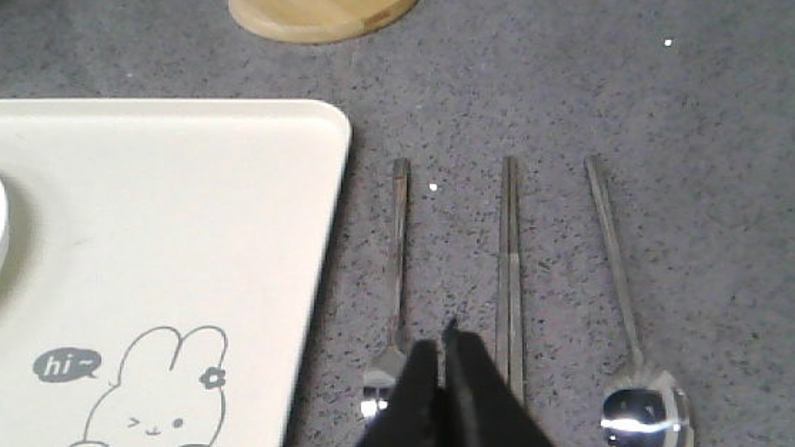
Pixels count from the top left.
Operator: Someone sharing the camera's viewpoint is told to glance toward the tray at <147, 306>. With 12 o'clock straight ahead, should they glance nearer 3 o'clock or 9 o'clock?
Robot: 9 o'clock
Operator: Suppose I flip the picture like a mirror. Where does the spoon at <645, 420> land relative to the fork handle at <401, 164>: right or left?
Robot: left
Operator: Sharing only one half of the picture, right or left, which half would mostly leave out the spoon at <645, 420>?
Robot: left
